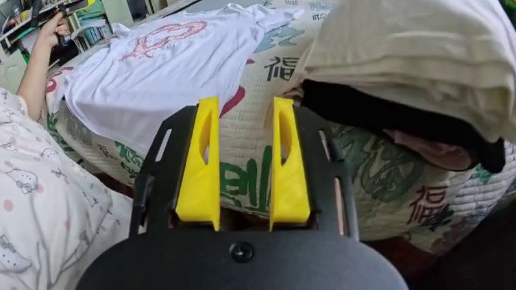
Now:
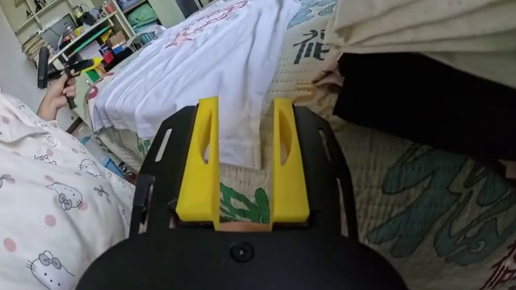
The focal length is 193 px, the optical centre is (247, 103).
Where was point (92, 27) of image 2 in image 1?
[39, 13]
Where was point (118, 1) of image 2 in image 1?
out of view
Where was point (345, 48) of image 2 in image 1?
[306, 76]
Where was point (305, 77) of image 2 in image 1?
[277, 90]
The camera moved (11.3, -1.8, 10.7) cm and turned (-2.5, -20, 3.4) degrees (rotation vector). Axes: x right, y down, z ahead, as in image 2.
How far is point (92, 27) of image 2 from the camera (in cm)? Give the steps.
Match in image 1: (39, 13)
Lens distortion: too large to triangulate
Depth by eye ~ 238.2 cm
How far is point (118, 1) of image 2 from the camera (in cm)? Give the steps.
Match in image 1: out of view, so can't triangulate
Depth by eye ~ 263.2 cm
